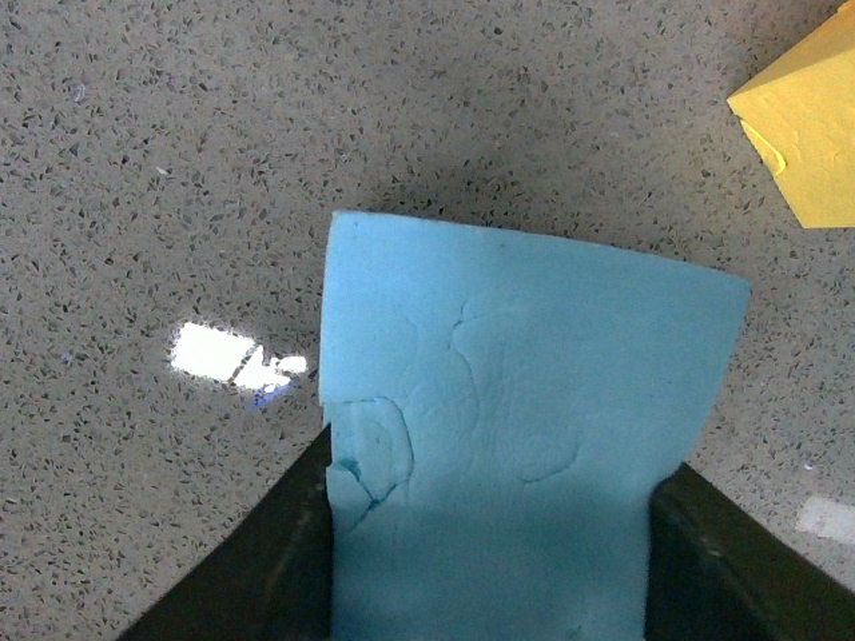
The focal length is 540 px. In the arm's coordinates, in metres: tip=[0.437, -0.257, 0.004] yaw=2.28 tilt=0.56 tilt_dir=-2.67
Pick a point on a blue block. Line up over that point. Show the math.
Blue block: pixel (517, 381)
Going straight down, the gripper lands at: (480, 425)
Gap right in the picture ≈ -0.002 m
Gap up in the picture ≈ 0.011 m
Picture right, in the arm's axes = (cos(yaw), sin(yaw)) = (cos(2.28), sin(2.28)) = (-0.651, 0.759)
Picture up, in the arm's axes = (-sin(yaw), cos(yaw)) = (-0.759, -0.651)
Move = gap right · picture right + gap up · picture up = -0.002 · (-0.651, 0.759) + 0.011 · (-0.759, -0.651) = (-0.007, -0.009) m
New position = tip + move = (0.437, -0.257) + (-0.007, -0.009) = (0.430, -0.266) m
Length of the move = √((-0.007)² + (-0.009)²) = 0.011 m
Already lined up (within 0.02 m)? 0.011 < 0.02, so yes
